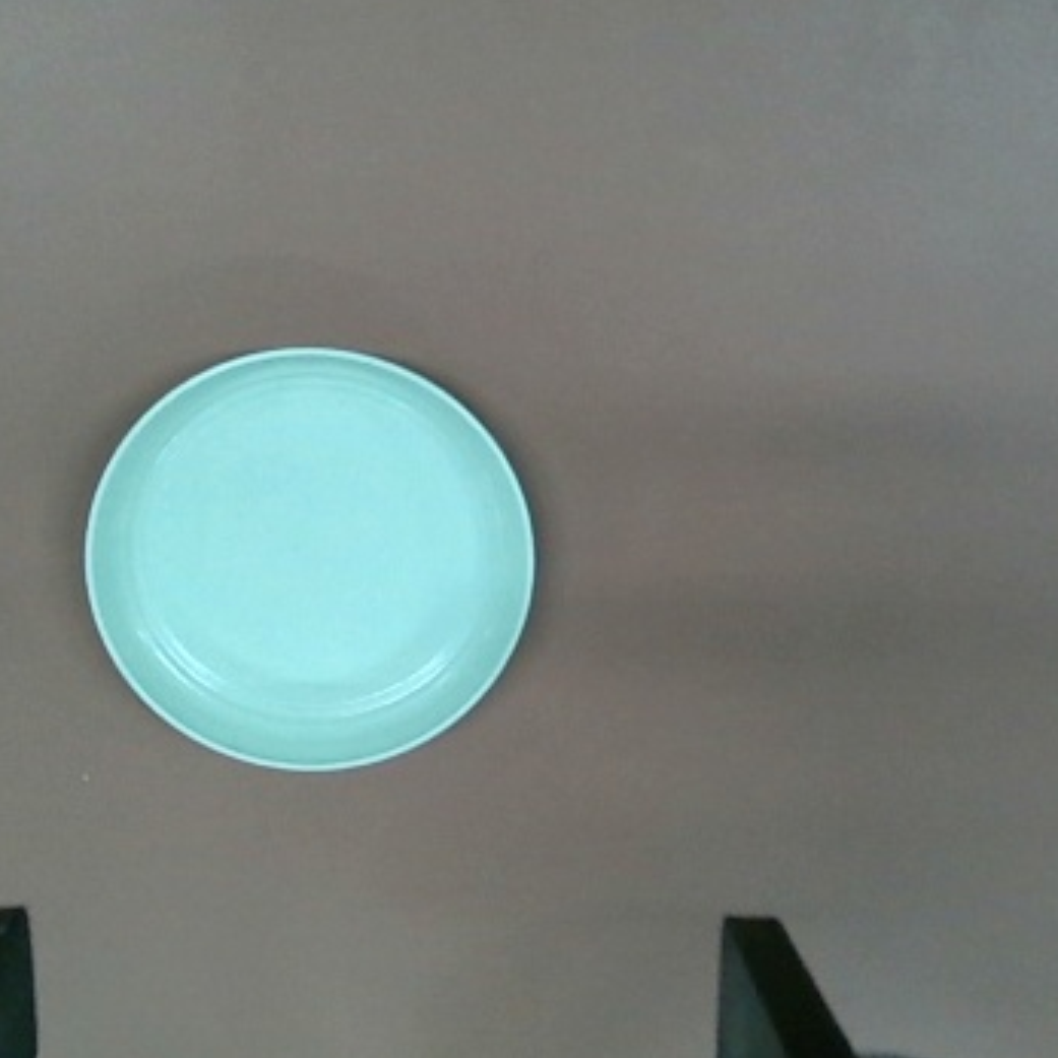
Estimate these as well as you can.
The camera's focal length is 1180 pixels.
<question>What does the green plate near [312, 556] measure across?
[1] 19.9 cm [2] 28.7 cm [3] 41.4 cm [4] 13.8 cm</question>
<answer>[1]</answer>
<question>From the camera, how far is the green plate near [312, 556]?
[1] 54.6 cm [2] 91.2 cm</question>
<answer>[1]</answer>
